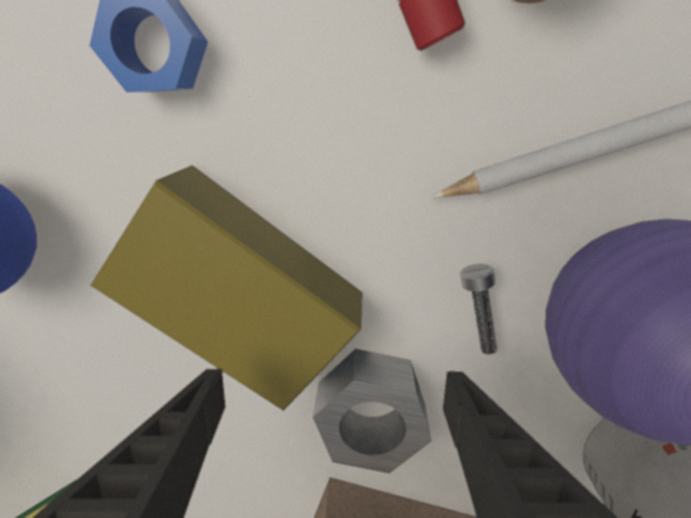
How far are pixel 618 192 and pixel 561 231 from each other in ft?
0.068

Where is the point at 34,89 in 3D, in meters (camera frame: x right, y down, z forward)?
(-0.100, -0.055, 0.138)

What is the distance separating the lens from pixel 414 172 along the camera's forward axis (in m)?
0.142

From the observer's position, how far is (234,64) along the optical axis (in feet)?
0.436

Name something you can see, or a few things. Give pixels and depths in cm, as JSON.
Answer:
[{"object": "ball", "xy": [628, 327], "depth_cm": 10.4}, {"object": "block", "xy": [230, 287], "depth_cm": 12.9}, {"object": "pen", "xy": [573, 151], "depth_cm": 13.0}, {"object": "nut", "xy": [371, 433], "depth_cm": 17.1}, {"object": "bolt", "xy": [478, 285], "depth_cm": 14.3}]

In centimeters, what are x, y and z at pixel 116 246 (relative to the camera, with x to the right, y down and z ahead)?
(-6.7, -0.4, 12.6)

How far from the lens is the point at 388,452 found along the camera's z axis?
16.0 cm

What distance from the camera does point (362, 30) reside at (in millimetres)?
128

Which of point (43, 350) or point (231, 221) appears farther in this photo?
point (43, 350)

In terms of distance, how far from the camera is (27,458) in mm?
198

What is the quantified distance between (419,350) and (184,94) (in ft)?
0.401

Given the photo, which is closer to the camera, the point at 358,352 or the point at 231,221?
the point at 231,221

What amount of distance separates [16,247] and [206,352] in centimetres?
6.7

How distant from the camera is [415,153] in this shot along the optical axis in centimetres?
14.0

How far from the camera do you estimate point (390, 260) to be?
154 millimetres

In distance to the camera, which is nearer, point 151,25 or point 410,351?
point 151,25

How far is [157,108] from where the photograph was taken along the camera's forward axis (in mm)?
139

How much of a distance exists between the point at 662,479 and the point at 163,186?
179 mm
